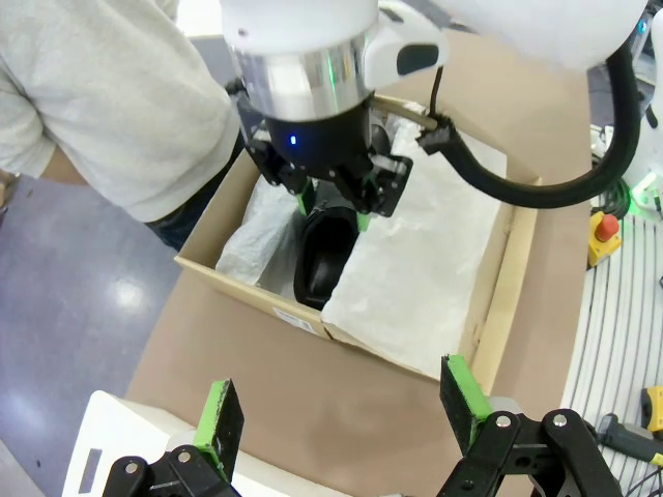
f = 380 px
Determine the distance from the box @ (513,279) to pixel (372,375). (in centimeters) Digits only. 22.7
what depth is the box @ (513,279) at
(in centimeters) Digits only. 46.3
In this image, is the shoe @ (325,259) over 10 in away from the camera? Yes
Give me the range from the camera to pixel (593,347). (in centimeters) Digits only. 53.6
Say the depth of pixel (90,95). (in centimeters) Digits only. 47.8
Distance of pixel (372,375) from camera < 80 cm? Yes
